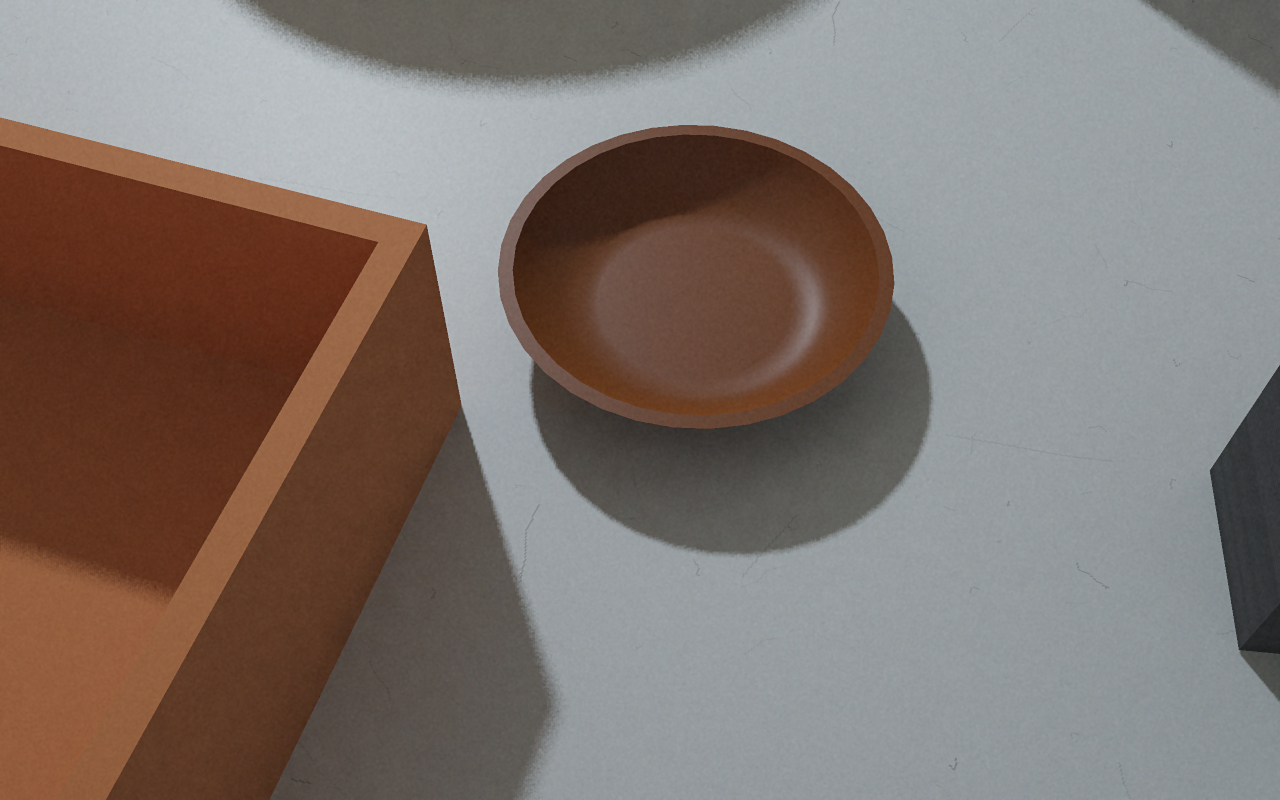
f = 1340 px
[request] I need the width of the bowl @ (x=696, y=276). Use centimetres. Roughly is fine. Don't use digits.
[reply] eight centimetres
